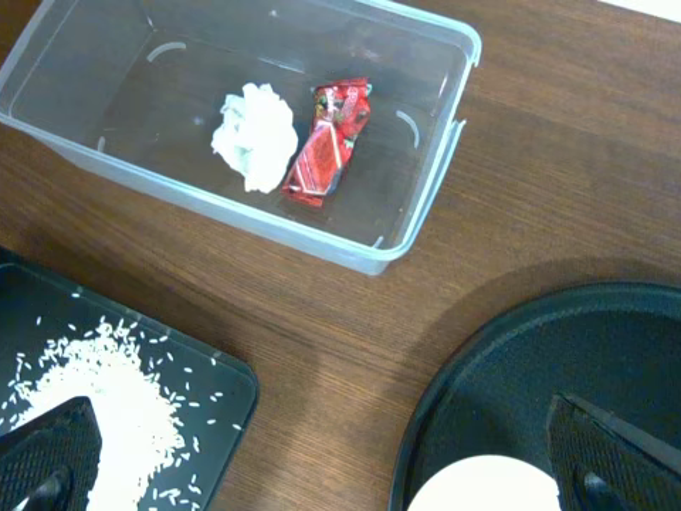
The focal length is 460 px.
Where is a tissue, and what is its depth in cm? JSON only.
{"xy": [254, 141], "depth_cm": 37.5}
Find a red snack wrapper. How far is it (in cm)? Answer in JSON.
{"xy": [342, 97], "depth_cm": 39.6}
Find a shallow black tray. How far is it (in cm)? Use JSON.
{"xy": [641, 347], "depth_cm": 35.3}
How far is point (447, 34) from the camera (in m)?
0.33
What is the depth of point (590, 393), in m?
0.34
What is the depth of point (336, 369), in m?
0.36
